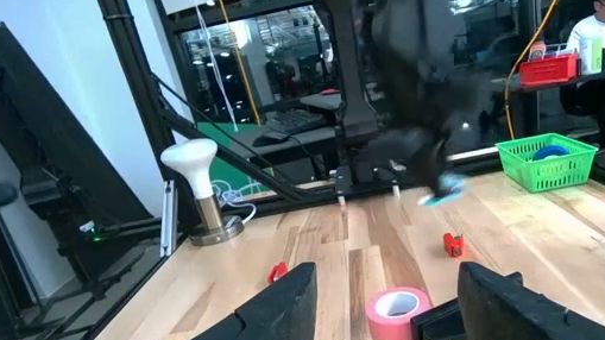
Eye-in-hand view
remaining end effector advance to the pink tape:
9 in.
